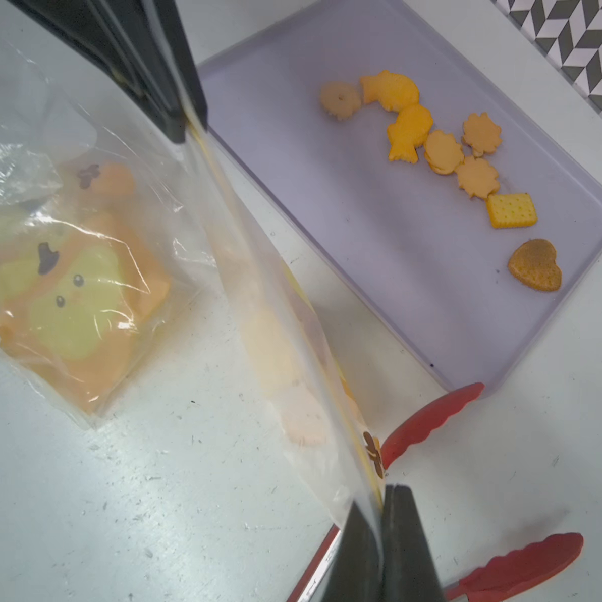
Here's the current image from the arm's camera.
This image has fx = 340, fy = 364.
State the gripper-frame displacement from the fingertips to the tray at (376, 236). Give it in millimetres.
The gripper-frame move from the fingertips to the tray is 15 millimeters right, 7 millimeters up and 244 millimeters forward.
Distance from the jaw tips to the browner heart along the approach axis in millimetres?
Ignoring sideways offset, the browner heart is ahead of the fingertips along the tool axis by 240 millimeters.
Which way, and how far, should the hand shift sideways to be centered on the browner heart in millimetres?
Measured left/right from the fingertips, the browner heart sits 163 millimeters right.
